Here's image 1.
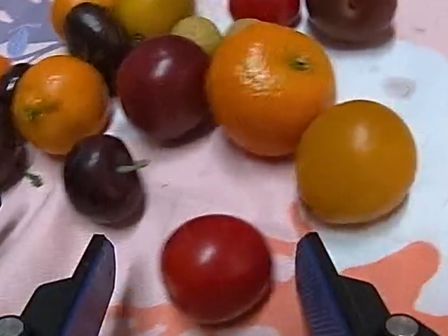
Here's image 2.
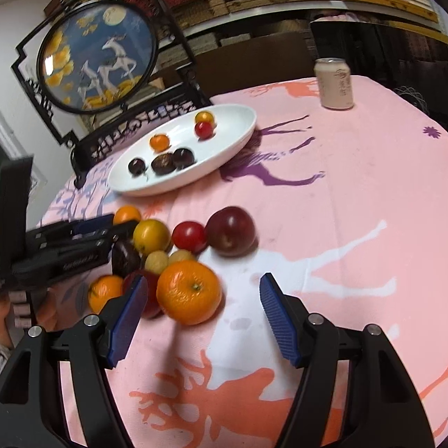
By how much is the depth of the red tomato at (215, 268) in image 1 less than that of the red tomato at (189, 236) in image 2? 72 mm
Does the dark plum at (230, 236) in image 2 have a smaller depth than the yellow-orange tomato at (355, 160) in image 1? nope
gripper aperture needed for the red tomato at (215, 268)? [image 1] approx. 31 mm
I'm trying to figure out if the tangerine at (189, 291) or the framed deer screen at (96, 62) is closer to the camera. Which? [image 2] the tangerine
